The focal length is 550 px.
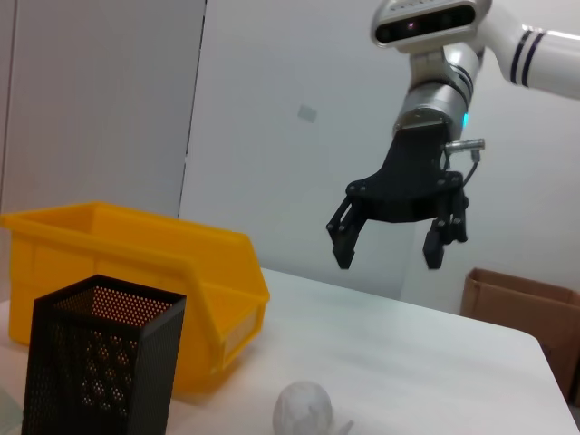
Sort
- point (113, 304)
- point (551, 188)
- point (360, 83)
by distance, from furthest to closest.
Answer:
point (551, 188)
point (360, 83)
point (113, 304)

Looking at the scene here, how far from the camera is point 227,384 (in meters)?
0.50

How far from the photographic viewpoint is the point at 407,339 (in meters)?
0.69

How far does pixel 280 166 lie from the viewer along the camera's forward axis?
91.2 centimetres

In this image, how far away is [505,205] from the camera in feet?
8.31

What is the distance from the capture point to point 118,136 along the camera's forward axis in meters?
0.75

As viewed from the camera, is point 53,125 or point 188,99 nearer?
point 53,125

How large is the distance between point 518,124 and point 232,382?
2.30 m

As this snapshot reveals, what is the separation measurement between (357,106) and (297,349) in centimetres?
42.7

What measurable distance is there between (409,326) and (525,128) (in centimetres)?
200.7

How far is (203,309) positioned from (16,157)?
291mm

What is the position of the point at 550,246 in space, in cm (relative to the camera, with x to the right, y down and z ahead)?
(119.9, 11.7, 250.4)

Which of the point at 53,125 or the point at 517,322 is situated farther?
the point at 517,322

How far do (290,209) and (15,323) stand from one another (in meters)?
0.50

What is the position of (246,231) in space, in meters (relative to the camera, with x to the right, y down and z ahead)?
(-0.064, 0.020, 0.942)

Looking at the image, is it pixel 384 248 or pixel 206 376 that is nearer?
pixel 206 376

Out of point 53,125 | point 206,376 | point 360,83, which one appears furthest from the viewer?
point 360,83

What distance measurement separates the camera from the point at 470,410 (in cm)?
53.0

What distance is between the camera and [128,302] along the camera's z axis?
398 millimetres

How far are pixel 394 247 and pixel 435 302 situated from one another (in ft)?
6.27

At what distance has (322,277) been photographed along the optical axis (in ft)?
3.01

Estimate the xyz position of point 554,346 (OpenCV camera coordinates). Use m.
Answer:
(1.173, 0.550, 2.419)

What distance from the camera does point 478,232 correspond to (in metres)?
2.58
